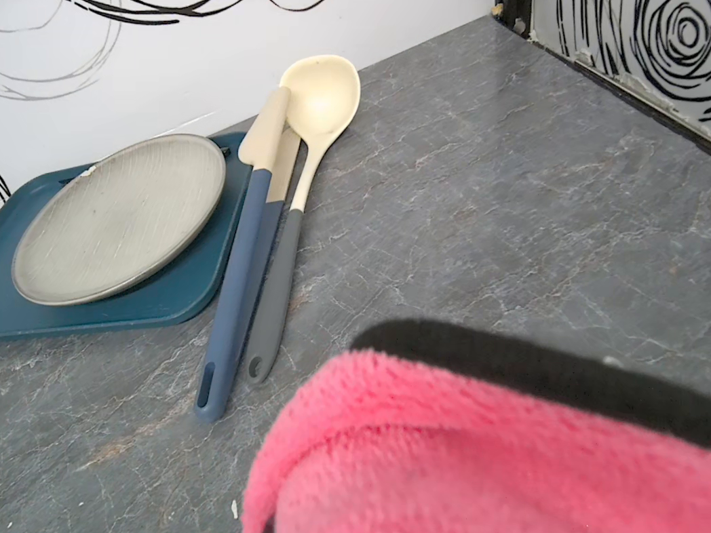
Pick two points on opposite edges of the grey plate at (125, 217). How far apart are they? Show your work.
Actual span ~ 20.0 cm
Opposite edges: (19, 291), (220, 152)
Span in pixels = sqrt((220 - 19)**2 + (291 - 152)**2) = 244 px
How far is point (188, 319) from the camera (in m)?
0.330
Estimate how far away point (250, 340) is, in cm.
29.0
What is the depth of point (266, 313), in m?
0.300
